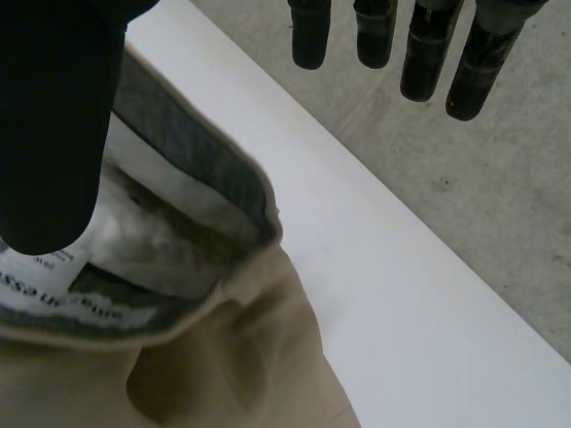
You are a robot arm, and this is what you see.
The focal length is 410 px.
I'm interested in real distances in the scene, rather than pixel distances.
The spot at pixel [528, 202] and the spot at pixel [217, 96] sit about 50 cm from each other.
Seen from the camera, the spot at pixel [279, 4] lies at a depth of 79 cm.
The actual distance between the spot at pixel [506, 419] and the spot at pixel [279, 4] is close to 77 cm.
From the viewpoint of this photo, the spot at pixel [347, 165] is 69 cm away.
